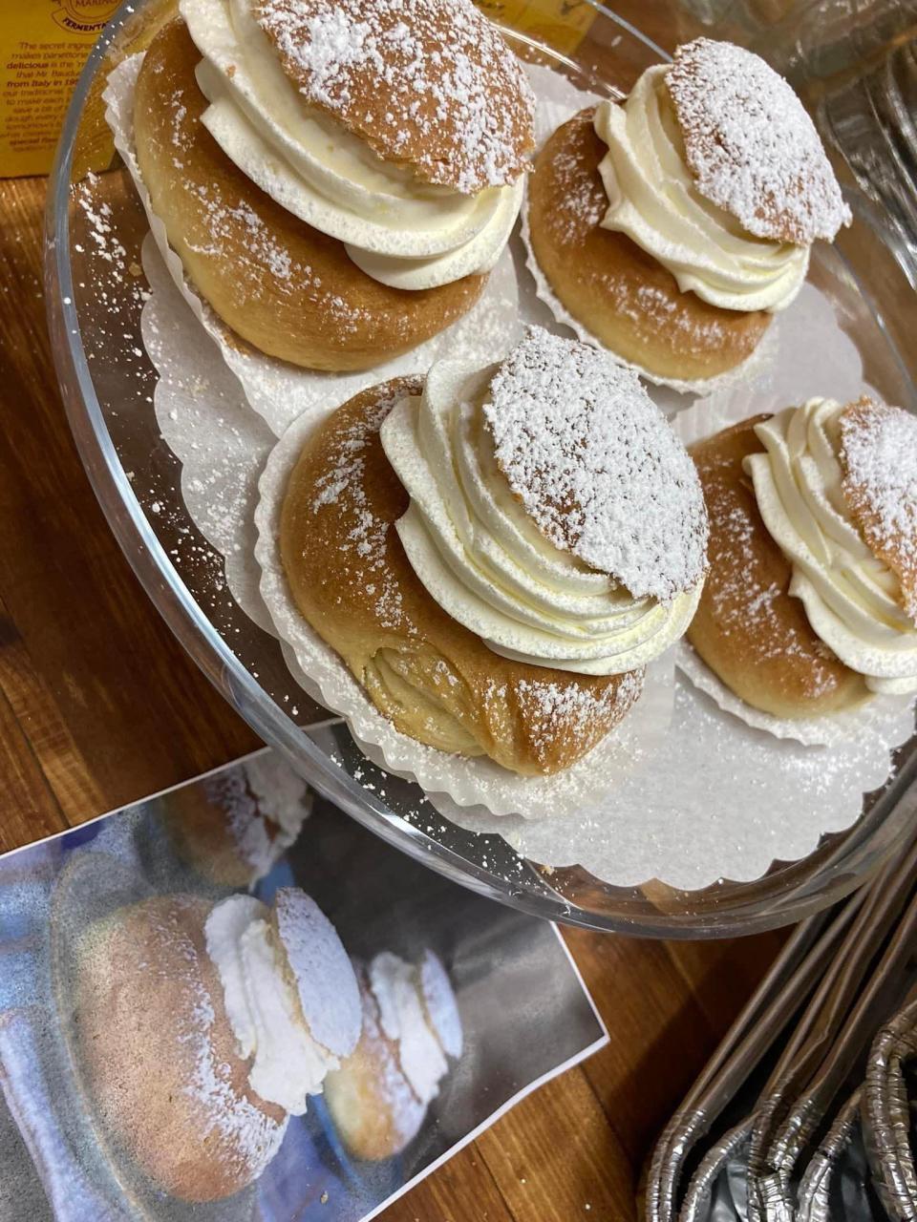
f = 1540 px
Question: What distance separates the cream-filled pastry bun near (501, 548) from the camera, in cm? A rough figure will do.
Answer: 30 cm.

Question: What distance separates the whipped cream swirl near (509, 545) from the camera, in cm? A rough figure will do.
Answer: 30 cm.

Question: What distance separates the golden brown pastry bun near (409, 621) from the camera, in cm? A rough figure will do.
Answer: 31 cm.

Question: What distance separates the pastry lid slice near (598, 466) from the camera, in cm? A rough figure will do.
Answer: 30 cm.

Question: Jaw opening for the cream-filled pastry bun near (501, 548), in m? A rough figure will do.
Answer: 0.08 m.

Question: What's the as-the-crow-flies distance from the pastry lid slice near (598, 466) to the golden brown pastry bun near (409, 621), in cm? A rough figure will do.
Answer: 5 cm.

